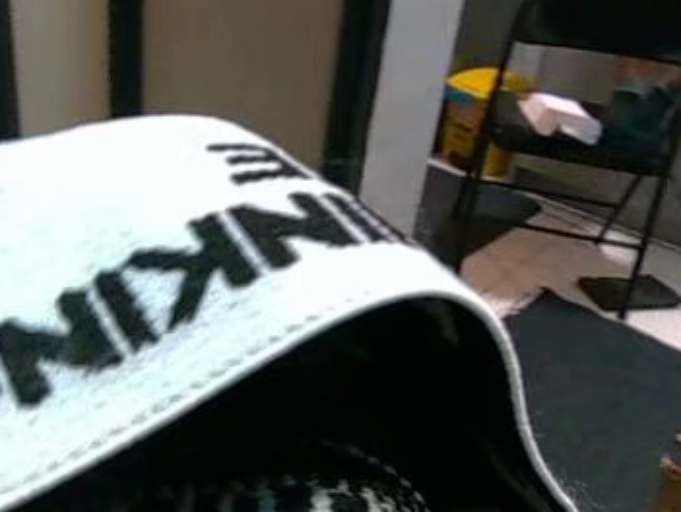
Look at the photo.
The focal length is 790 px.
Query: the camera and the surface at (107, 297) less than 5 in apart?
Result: Yep
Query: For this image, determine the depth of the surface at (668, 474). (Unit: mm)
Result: About 1035 mm
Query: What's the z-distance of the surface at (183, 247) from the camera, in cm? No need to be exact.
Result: About 7 cm
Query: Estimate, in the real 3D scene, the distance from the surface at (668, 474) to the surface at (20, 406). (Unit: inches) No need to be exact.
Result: About 44 in
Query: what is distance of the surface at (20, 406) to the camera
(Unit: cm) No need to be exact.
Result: About 6 cm
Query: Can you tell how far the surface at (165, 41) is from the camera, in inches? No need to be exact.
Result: About 36 in
